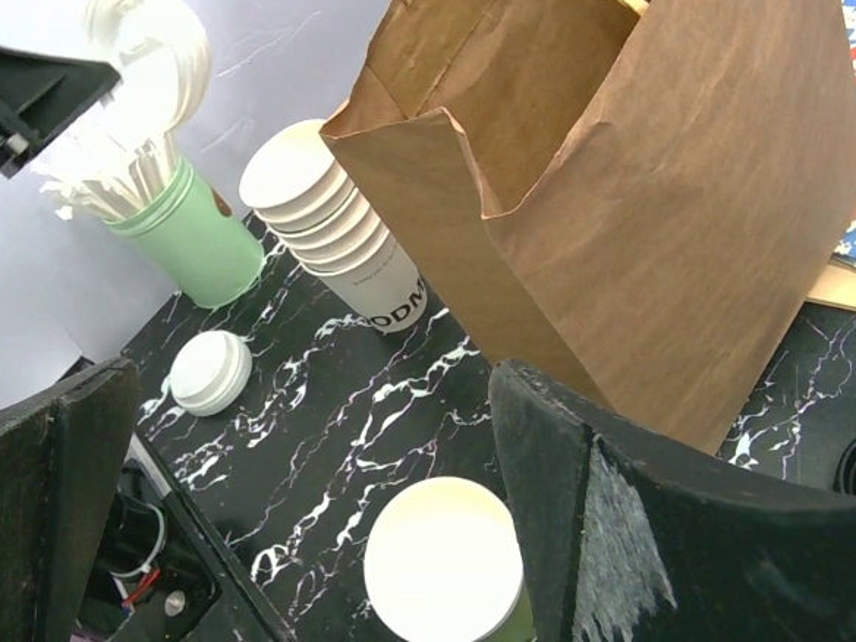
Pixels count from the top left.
If you want to line up with the bag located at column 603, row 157, is it a left or a right move? Tell me briefly. -> Easy: right.
Where along the depth axis is the bag, counting from the camera (mm)? Tell me briefly. -> The depth is 203 mm.
